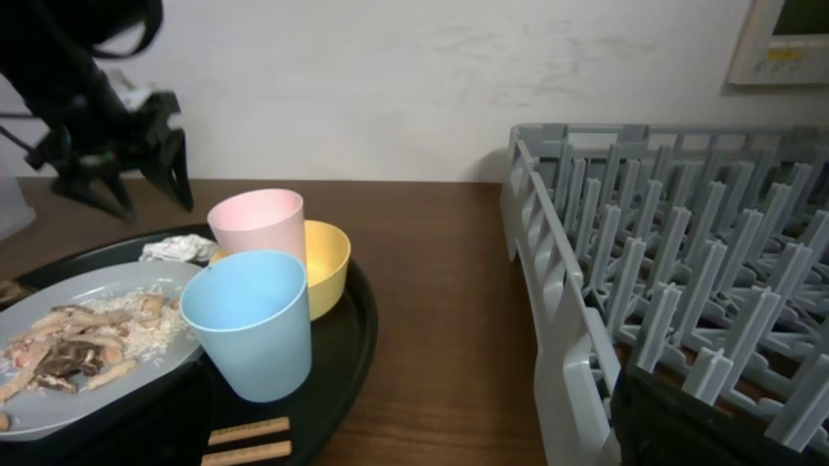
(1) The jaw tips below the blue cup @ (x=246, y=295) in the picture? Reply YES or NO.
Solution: YES.
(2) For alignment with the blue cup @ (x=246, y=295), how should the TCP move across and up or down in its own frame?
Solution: Left: 119 millimeters, then down: 97 millimeters.
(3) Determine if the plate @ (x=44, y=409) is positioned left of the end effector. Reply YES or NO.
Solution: YES.
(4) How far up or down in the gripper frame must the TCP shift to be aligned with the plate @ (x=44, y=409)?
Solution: Down: 158 millimeters.
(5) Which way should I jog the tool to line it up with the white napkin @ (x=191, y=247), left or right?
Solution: Left.
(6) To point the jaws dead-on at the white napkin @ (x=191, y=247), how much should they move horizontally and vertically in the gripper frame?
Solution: Left: 229 millimeters, then down: 123 millimeters.
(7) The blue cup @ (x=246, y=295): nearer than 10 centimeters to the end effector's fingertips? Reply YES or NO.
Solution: NO.
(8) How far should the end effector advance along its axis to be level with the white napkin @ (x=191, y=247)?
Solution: 312 millimeters.
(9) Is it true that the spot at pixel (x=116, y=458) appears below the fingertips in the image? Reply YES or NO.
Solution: YES.
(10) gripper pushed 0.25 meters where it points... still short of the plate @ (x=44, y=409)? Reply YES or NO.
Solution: NO.
